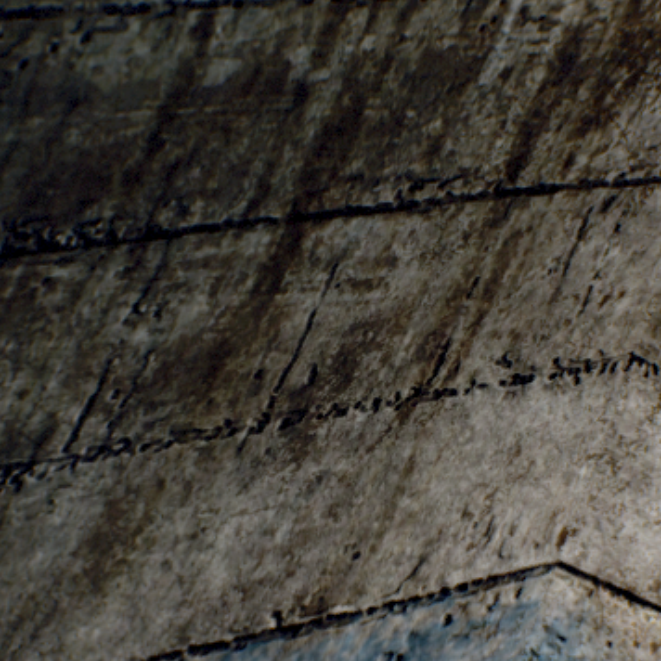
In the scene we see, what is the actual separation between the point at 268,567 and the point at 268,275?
40 cm

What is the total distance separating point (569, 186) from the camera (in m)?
0.92

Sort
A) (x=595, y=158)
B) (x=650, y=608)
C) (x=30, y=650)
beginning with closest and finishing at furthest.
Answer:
(x=30, y=650) → (x=650, y=608) → (x=595, y=158)

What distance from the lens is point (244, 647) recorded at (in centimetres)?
73

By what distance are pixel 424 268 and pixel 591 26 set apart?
0.42m

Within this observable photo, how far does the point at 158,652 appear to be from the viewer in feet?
2.38

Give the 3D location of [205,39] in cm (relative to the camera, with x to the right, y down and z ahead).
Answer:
(-15, -36, 83)

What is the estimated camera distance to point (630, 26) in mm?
920

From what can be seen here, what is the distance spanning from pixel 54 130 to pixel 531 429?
0.75m

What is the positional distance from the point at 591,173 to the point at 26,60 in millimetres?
775

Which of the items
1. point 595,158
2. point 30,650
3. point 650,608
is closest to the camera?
point 30,650

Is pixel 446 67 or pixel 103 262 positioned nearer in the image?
pixel 103 262

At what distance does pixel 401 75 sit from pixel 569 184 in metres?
0.29

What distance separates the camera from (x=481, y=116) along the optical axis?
0.90 meters

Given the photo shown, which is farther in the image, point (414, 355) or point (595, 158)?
point (595, 158)

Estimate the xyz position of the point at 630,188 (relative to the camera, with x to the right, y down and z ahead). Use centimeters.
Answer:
(47, -21, 93)

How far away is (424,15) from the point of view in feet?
2.85

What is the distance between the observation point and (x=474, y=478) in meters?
0.82

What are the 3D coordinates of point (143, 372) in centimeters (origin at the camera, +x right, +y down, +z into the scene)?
(-24, 6, 80)

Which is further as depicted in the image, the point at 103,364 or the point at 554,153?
the point at 554,153

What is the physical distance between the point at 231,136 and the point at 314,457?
0.44 meters

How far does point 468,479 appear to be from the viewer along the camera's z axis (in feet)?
2.67

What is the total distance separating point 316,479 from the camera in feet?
2.61
